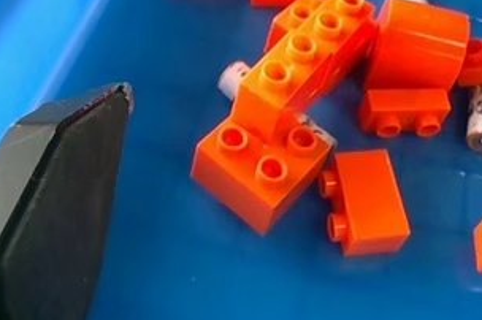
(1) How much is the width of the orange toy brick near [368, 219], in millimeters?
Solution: 21 mm.
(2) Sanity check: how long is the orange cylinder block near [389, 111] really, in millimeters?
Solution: 30 mm.
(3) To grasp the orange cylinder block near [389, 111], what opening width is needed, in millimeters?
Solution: 14 mm.
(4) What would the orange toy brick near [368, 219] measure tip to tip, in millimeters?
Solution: 31 mm.
